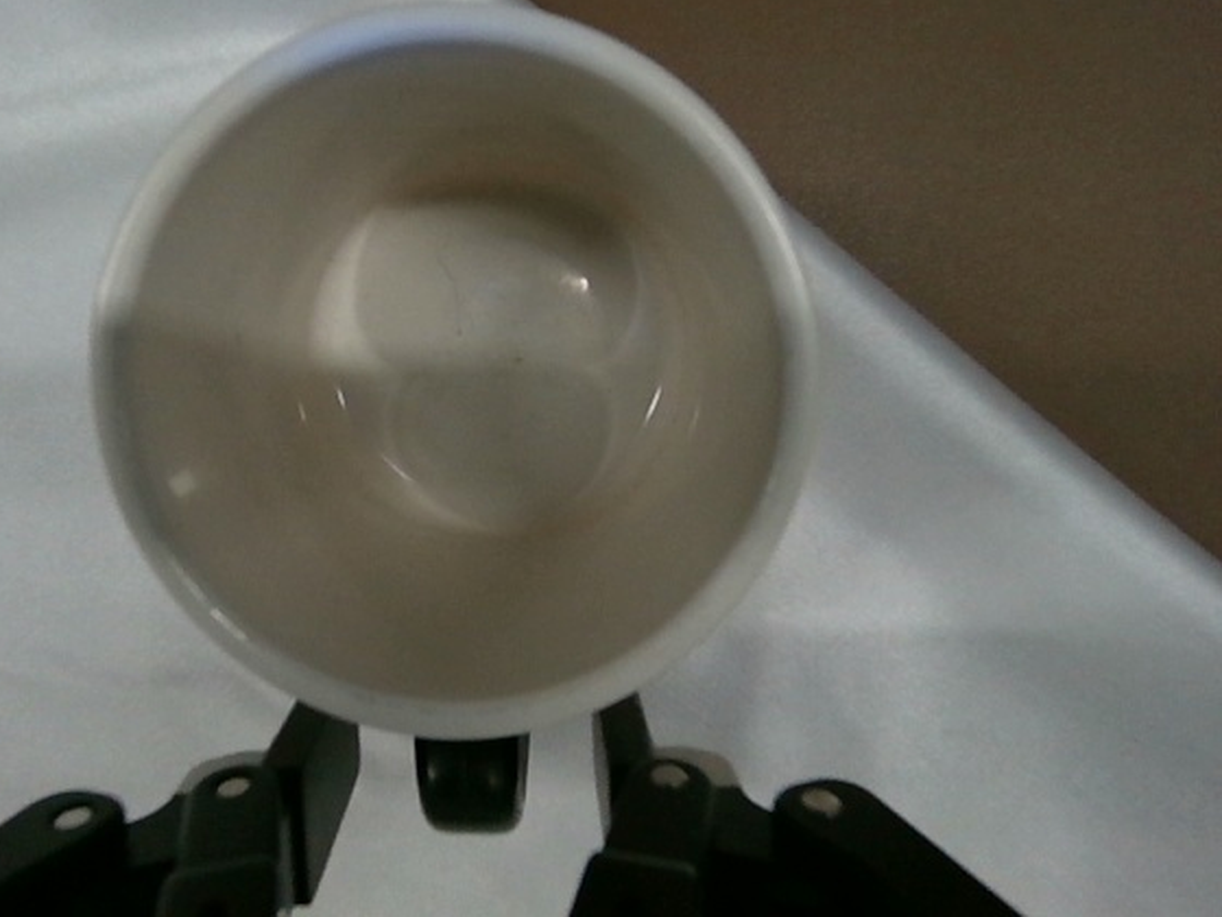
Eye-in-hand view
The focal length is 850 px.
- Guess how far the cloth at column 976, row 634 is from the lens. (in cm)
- about 19.1 cm
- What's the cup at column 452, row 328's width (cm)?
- about 11.9 cm
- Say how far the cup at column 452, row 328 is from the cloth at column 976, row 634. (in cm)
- about 13.7 cm
